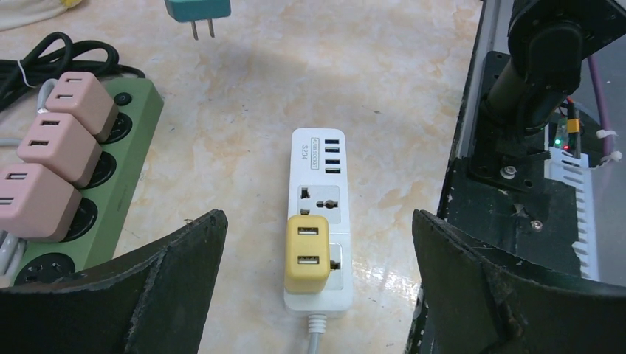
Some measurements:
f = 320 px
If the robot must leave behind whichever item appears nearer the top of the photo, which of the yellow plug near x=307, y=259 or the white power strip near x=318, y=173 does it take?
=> the yellow plug
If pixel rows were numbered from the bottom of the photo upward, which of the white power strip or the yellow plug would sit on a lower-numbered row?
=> the yellow plug
